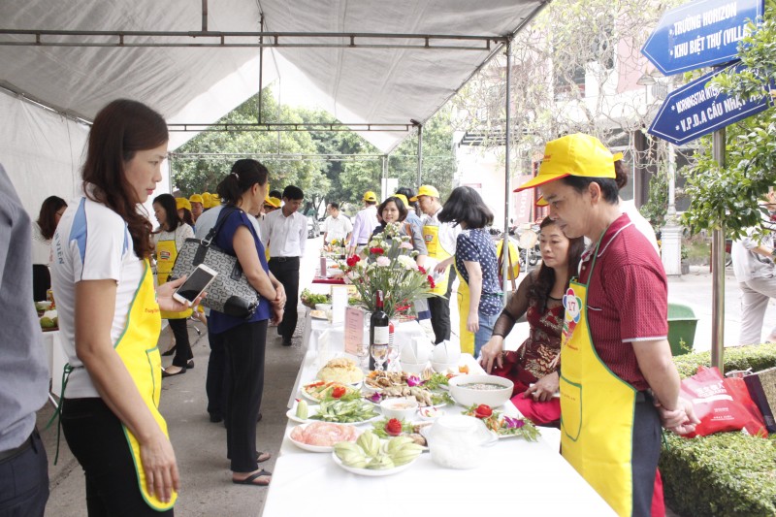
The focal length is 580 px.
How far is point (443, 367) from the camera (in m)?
2.584
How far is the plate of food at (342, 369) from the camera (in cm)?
245.9
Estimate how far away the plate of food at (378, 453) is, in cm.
165.5
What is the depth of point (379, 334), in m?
2.619
